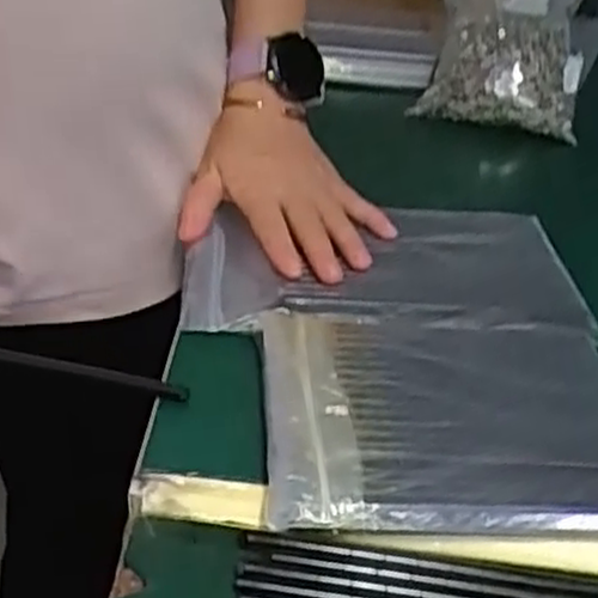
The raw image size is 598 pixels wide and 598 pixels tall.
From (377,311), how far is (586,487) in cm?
15.8

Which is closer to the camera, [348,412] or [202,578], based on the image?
[202,578]

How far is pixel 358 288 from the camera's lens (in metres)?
0.535

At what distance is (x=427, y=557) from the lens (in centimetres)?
38.1

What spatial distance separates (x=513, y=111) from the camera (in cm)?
83.6

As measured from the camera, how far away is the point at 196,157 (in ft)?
2.007

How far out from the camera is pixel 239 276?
55.3 cm

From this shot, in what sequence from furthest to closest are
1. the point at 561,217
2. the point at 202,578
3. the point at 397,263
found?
1. the point at 561,217
2. the point at 397,263
3. the point at 202,578

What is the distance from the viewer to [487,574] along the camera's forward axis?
1.233 feet

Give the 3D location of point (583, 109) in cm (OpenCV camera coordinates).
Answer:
(40.3, -26.5, 137.7)

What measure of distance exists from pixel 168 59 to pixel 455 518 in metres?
0.284

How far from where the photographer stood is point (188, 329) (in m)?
0.509

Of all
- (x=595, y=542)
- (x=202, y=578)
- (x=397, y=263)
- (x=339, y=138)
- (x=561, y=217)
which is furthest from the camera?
(x=561, y=217)

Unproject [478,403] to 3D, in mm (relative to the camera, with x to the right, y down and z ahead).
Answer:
(88, 51, 450)

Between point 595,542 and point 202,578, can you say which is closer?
point 202,578

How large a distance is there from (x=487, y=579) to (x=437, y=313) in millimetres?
184

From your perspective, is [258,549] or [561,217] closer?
[258,549]

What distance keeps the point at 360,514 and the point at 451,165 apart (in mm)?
517

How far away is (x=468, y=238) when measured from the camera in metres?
0.604

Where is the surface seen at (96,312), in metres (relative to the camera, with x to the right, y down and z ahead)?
(-0.131, 0.009, 0.596)

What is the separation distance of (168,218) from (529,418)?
0.264 m

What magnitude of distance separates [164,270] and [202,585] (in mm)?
299

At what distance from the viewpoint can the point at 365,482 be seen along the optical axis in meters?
0.396
